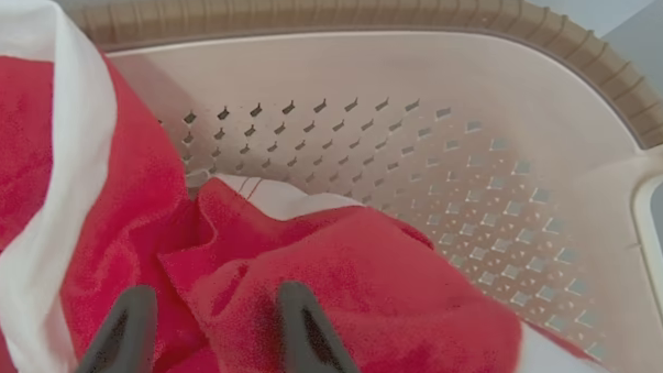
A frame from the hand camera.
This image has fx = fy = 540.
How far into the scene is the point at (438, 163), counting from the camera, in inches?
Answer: I'd say 9.8 inches.
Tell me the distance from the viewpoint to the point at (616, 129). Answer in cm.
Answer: Its depth is about 20.1 centimeters.
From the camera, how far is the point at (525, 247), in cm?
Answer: Roughly 23.2 centimeters from the viewpoint.
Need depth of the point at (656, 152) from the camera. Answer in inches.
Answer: Roughly 7.5 inches.
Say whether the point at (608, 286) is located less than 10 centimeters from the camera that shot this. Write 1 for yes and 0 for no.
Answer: 0
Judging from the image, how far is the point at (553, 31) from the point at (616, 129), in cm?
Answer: Just about 4.0 centimeters.
